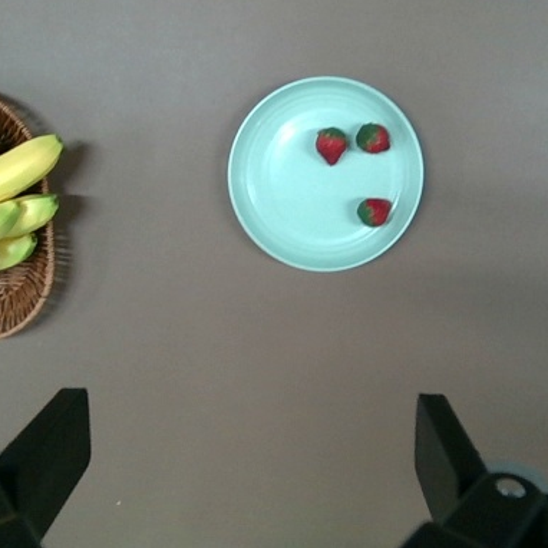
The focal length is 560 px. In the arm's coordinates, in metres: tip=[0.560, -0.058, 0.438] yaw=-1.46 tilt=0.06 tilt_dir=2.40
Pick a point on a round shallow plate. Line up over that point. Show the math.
Round shallow plate: pixel (294, 202)
Where the gripper would land: (297, 222)
Error right in the picture: about -0.003 m
Error up in the picture: about 0.020 m
Picture right, in the arm's axes = (cos(yaw), sin(yaw)) = (cos(-1.46), sin(-1.46)) = (0.111, -0.994)
Picture up, in the arm's axes = (-sin(yaw), cos(yaw)) = (0.994, 0.111)
Move = error right * picture right + error up * picture up = -0.003 * (0.111, -0.994) + 0.020 * (0.994, 0.111) = (0.020, 0.005) m
New position = tip + move = (0.560, -0.058) + (0.020, 0.005) = (0.580, -0.053) m
Length of the move = sqrt(0.020^2 + 0.005^2) = 0.021 m
Lined up before the move (within 0.02 m)? 0.021 >= 0.02, so no
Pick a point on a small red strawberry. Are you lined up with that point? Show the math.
Small red strawberry: pixel (330, 138)
Where the gripper would land: (297, 222)
Error right in the picture: about 0.036 m
Error up in the picture: about 0.087 m
Picture right, in the arm's axes = (cos(yaw), sin(yaw)) = (cos(-1.46), sin(-1.46)) = (0.111, -0.994)
Picture up, in the arm's axes = (-sin(yaw), cos(yaw)) = (0.994, 0.111)
Move = error right * picture right + error up * picture up = 0.036 * (0.111, -0.994) + 0.087 * (0.994, 0.111) = (0.090, -0.026) m
New position = tip + move = (0.560, -0.058) + (0.090, -0.026) = (0.650, -0.084) m
Length of the move = sqrt(0.090^2 + (-0.026)^2) = 0.094 m
Lined up (within 0.02 m)? 0.094 >= 0.02, so no
